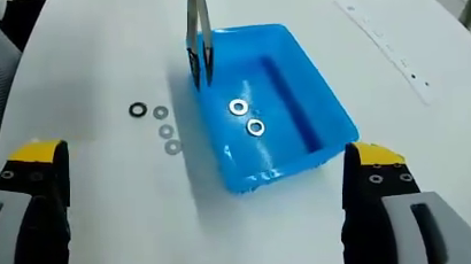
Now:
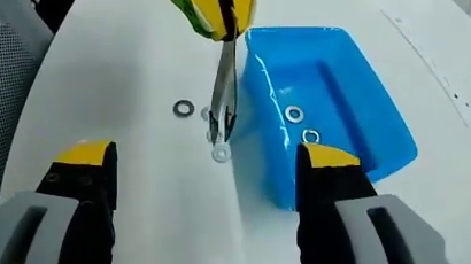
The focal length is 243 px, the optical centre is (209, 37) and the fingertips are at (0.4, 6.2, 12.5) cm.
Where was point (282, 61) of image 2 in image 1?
[227, 58]
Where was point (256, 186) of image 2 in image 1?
[207, 175]
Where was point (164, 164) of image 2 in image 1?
[124, 161]
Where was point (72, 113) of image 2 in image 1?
[42, 124]
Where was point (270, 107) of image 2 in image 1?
[215, 102]
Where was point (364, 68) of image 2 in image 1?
[304, 61]
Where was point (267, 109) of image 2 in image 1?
[212, 104]
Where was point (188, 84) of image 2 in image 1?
[141, 87]
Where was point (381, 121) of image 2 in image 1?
[323, 109]
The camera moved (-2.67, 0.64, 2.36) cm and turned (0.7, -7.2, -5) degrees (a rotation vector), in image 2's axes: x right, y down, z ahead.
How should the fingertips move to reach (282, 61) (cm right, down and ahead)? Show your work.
Same point in image 1: (227, 58)
Lens distortion: too large to triangulate
Estimated depth ≈ 25.9 cm
Right of the camera ≈ 8.0 cm
Down from the camera ≈ 2.7 cm
Offset = (right, down, depth) - fingertips = (8.0, 2.7, 25.9) - (0.4, 6.2, 12.5) = (7.6, -3.5, 13.4) cm
Between the fingers? no
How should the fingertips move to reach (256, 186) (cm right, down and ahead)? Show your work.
Same point in image 1: (207, 175)
Lens distortion: too large to triangulate
Estimated depth ≈ 16.3 cm
Right of the camera ≈ 3.7 cm
Down from the camera ≈ 11.8 cm
Offset = (right, down, depth) - fingertips = (3.7, 11.8, 16.3) - (0.4, 6.2, 12.5) = (3.3, 5.6, 3.8) cm
Between the fingers? no
